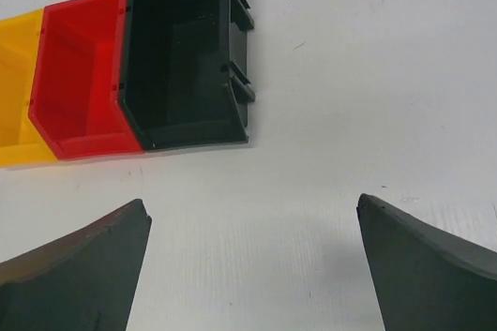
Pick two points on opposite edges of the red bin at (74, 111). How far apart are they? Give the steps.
Physical size ~ 18.4 cm
Edges: (73, 0), (87, 156)
Apparent size = sqrt((87 - 73)**2 + (156 - 0)**2) = 157 px
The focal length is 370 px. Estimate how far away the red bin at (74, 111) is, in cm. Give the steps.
Distance = focal length * physical size / apparent size = 370 * 18.4 / 157 = 43.4 cm
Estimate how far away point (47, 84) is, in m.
0.414
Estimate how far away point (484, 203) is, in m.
0.304
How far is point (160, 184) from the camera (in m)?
0.413
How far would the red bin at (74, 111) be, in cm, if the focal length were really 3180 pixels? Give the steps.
Distance = focal length * physical size / apparent size = 3180 * 18.4 / 157 = 372.7 cm
